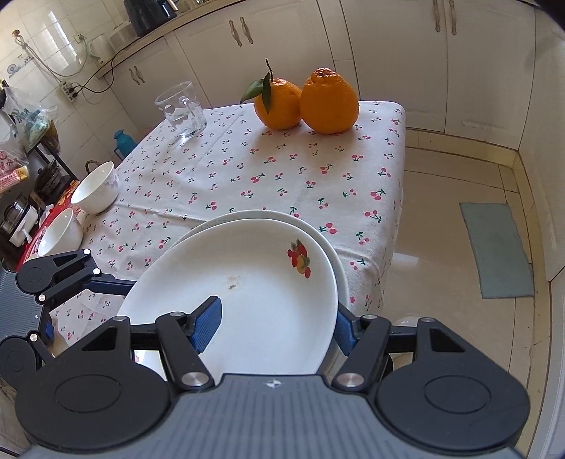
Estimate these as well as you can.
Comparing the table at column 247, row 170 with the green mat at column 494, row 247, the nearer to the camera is the table.
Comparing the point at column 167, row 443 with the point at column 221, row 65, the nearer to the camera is the point at column 167, row 443.
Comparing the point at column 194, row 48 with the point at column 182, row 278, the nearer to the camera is the point at column 182, row 278.
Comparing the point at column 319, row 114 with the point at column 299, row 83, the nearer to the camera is the point at column 319, row 114.
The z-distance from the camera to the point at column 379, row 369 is 6.1 centimeters.
